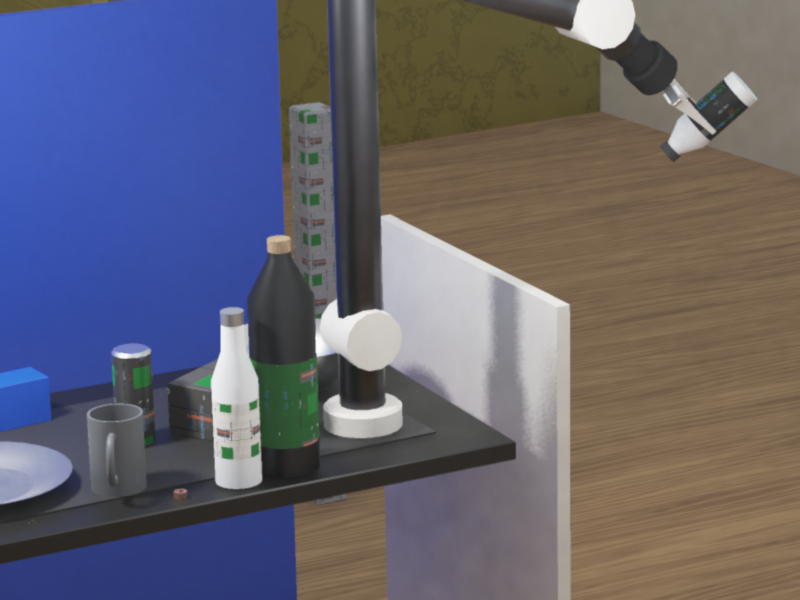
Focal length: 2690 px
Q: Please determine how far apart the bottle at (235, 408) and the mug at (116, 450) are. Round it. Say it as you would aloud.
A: sixteen centimetres
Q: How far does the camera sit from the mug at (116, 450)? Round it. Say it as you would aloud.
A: three hundred forty-three centimetres
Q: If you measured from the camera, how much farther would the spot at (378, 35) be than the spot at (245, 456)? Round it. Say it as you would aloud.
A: four hundred forty-three centimetres
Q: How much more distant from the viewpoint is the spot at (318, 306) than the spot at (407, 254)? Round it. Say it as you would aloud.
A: one hundred fourteen centimetres
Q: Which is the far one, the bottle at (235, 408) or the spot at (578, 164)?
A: the spot at (578, 164)
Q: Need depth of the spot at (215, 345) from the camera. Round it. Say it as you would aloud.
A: four hundred twenty-four centimetres
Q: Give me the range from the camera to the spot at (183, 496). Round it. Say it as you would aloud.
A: three hundred forty-four centimetres
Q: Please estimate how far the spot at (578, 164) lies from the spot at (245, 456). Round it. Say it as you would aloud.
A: four hundred thirty-eight centimetres
